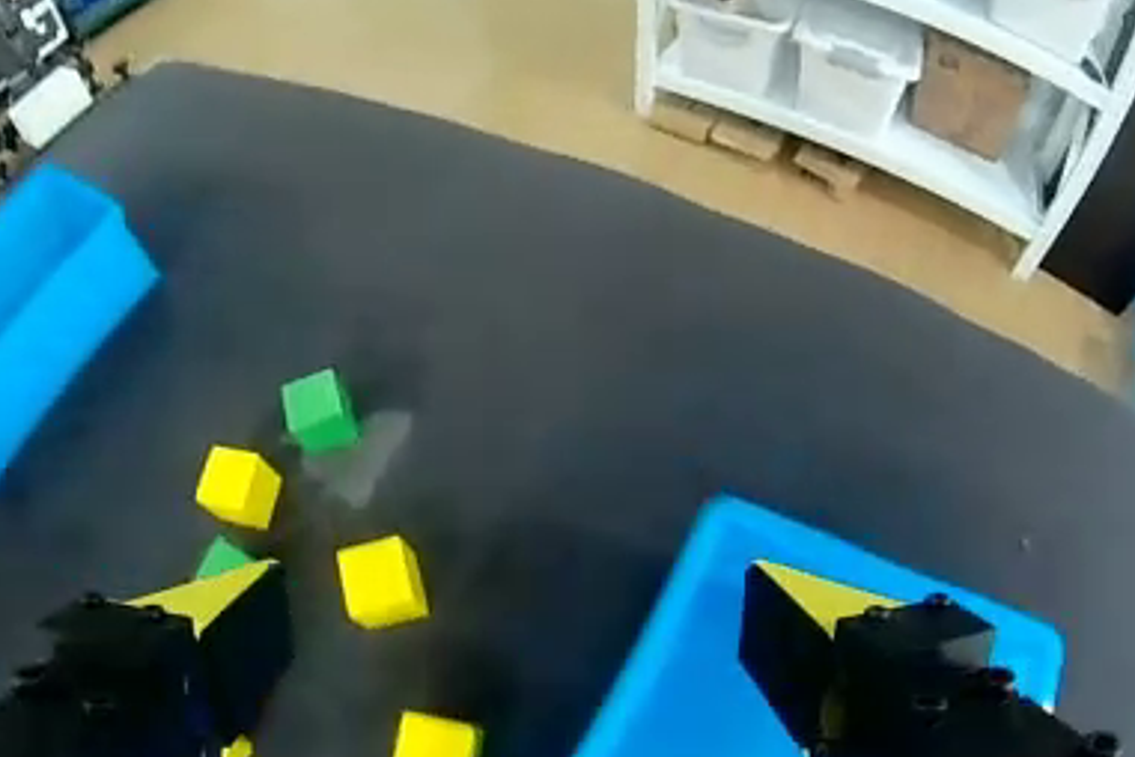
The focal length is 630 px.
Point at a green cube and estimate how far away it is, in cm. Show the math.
Pixel: (320, 406)
Opposite edges: (305, 375), (331, 452)
Size in the image = sqrt((331 - 305)^2 + (452 - 375)^2) = 81 px
Actual size: about 4.2 cm
Depth = focal length * actual size / size in the image = 630 * 4.2 / 81 = 32.7 cm
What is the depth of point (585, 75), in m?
1.733
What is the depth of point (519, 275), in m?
0.375
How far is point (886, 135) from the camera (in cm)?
126.0
